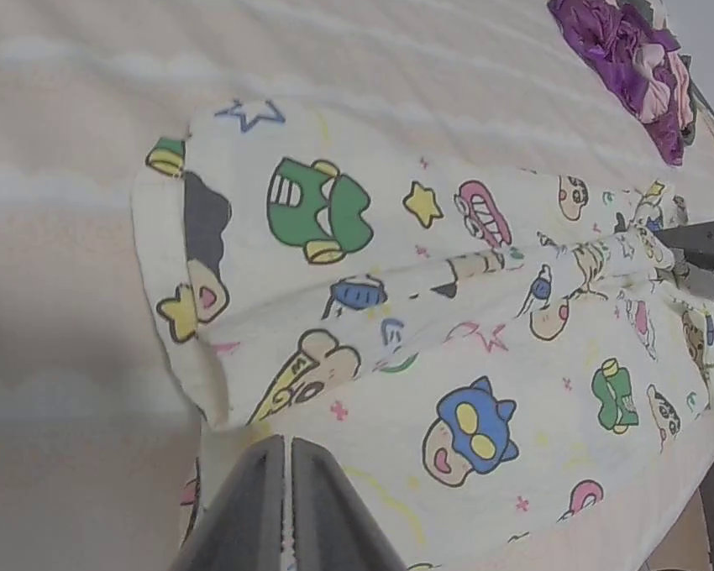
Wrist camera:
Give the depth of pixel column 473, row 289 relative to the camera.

17.6 cm

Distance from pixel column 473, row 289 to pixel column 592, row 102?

43.6 cm

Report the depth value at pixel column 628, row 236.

31.1 cm

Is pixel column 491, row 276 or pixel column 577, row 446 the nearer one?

pixel column 491, row 276

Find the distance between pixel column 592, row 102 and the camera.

47.0 cm

